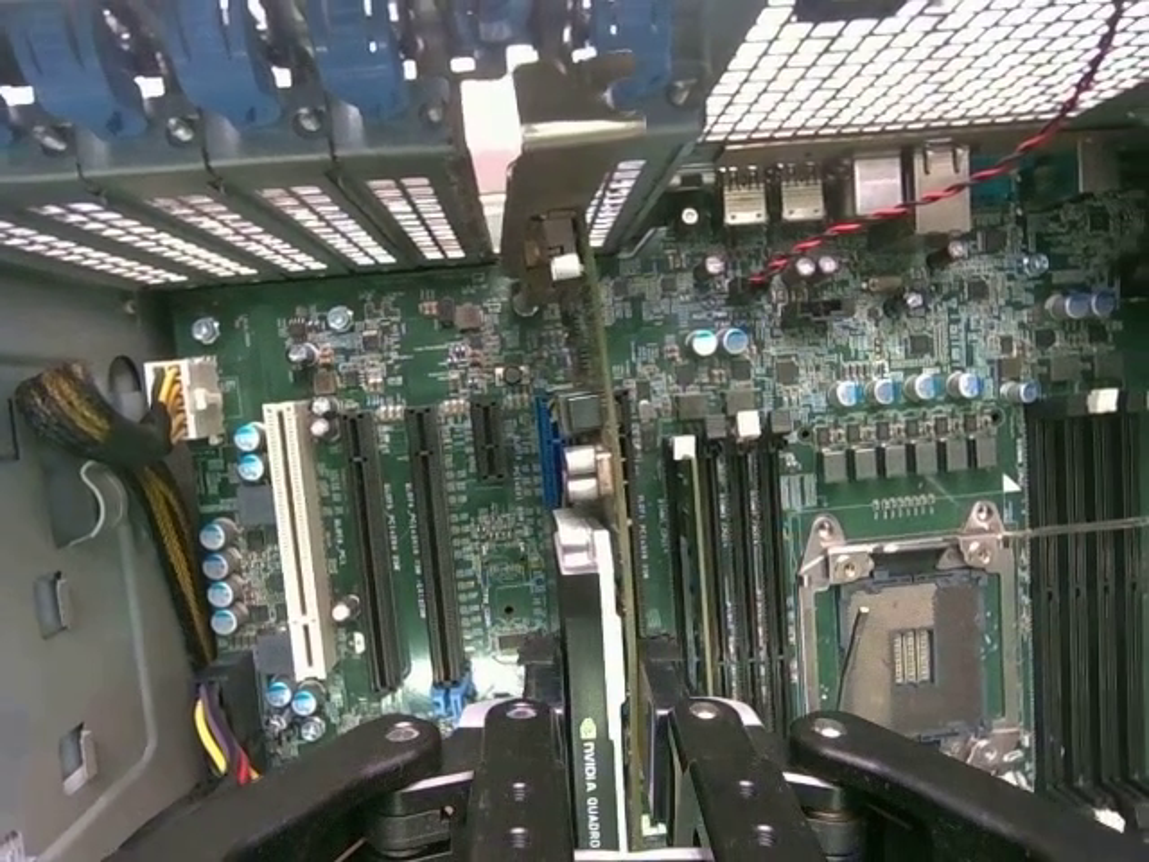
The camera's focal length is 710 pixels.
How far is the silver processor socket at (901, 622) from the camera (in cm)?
25.3
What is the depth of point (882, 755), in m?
0.091
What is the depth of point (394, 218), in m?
0.160
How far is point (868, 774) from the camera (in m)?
0.089
